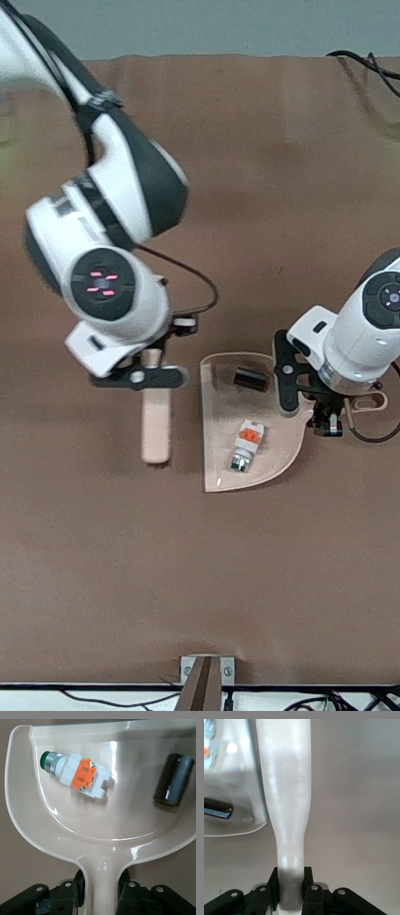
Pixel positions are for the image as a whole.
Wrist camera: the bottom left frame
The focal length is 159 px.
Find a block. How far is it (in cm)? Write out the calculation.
Location: (174, 780)
Edges: (165, 804), (183, 754)
Size in pixels = sqrt((183 - 165)**2 + (804 - 754)**2) = 53 px
Actual size ~ 5.8 cm
Distance from the camera = focal length * actual size / size in pixels = 159 * 5.8 / 53 = 17.4 cm
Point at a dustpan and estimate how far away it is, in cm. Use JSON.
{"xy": [116, 812], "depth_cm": 20.0}
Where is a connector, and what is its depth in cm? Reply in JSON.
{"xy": [78, 776], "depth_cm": 18.1}
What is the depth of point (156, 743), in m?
0.194
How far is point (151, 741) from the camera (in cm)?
19.5
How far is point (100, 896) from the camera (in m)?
0.127
